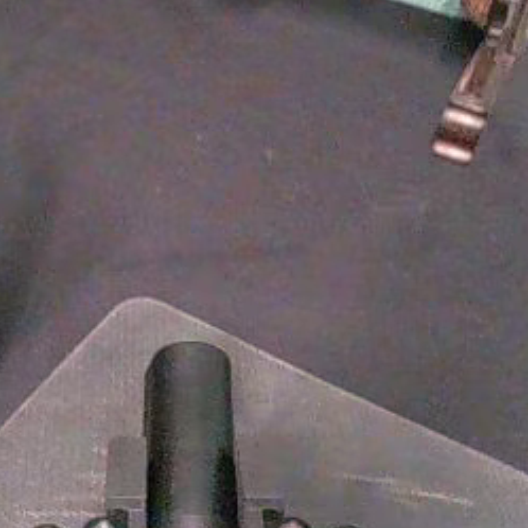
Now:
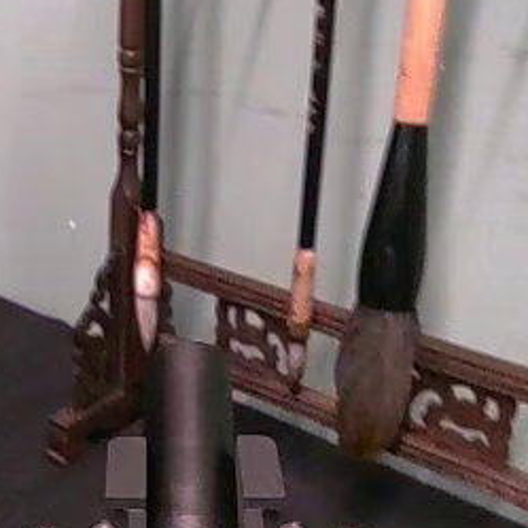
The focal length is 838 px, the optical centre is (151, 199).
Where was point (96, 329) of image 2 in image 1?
out of view
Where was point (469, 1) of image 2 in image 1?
out of view
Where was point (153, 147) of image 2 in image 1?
out of view
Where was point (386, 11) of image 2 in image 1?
out of view
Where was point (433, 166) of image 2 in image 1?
out of view
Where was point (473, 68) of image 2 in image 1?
out of view
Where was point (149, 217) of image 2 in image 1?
out of view
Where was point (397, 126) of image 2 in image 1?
out of view
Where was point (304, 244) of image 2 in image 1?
out of view
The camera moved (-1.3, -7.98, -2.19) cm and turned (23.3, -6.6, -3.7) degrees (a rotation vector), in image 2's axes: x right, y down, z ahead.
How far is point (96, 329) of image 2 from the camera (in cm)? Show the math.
In image 1: out of view, so can't triangulate
Depth by eye: about 43.4 cm
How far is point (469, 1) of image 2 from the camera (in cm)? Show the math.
In image 1: out of view, so can't triangulate
Depth by eye: about 35.2 cm
